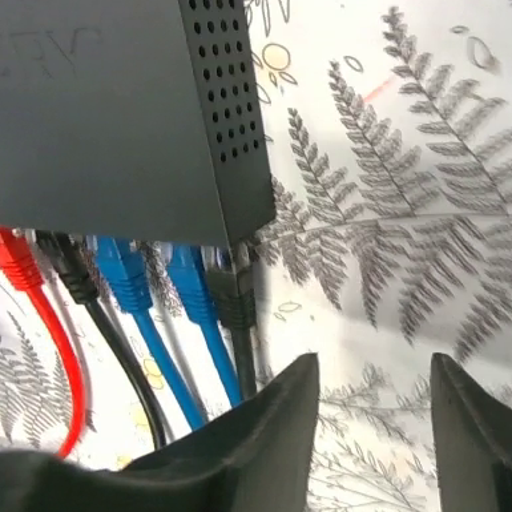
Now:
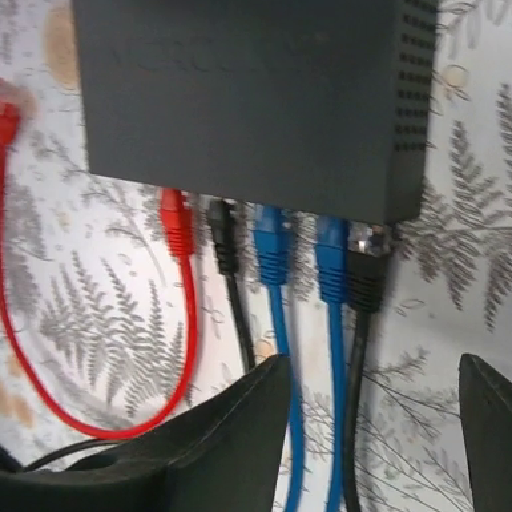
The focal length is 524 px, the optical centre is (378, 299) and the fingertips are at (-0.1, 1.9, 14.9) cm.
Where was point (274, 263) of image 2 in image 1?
[130, 290]
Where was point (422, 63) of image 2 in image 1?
[231, 49]
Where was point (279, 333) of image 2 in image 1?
[159, 357]
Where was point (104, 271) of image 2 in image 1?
out of view
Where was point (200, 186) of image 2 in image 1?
[15, 222]
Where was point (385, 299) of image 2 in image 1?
[260, 307]
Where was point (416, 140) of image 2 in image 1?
[248, 139]
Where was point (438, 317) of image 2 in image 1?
[318, 318]
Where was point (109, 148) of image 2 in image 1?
out of view
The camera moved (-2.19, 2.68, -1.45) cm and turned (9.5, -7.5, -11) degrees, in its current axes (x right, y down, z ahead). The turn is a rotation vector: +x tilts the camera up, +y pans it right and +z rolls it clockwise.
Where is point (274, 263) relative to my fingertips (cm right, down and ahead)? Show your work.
Match in image 1: (130, 290)
Lens distortion: small
With the camera's turn undone = (130, 290) rotated by (-9.5, 7.5, 11) degrees = (206, 336)
Shift in y = 336 - 263 = 73 px
Pixels from centre = 336 - 299 = 37 px
Depth = (focal length * move down - pixels from centre * move ahead) / shift = (524 * 2.68 - 37 * (-1.45)) / 73 = (1404.32 - (-53.65)) / 73 = 1457.97 / 73 = 20.0 cm
Right of the camera = (x - centre x) * depth / focal length = (274 - 378) * 20.0 / 524 = -4.0 cm
Down from the camera = (y - centre y) * depth / focal length = (263 - 299) * 20.0 / 524 = -1.4 cm
From the fingertips = (right, down, depth) - fingertips = (-4.0, -1.4, 20.0) - (-0.1, 1.9, 14.9) = (-3.9, -3.3, 5.1) cm
If I closed now, would that point be between the fingertips? no
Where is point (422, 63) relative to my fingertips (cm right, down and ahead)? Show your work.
Match in image 1: (231, 49)
Lens distortion: small
With the camera's turn undone = (231, 49) rotated by (-9.5, 7.5, 11) degrees = (347, 138)
Shift in x = 347 - 422 = -75 px
Pixels from centre = 347 - 378 = -31 px
Depth = (focal length * move right - pixels from centre * move ahead) / shift = (524 * (-2.19) - (-31) * (-1.45)) / (-75) = (-1147.56 - 44.95) / (-75) = -1192.51 / (-75) = 15.9 cm
Right of the camera = (x - centre x) * depth / focal length = (422 - 378) * 15.9 / 524 = 1.3 cm
Down from the camera = (y - centre y) * depth / focal length = (63 - 299) * 15.9 / 524 = -7.2 cm
From the fingertips = (right, down, depth) - fingertips = (1.3, -7.2, 15.9) - (-0.1, 1.9, 14.9) = (1.4, -9.1, 1.0) cm
If I closed now, would that point be between the fingertips? no
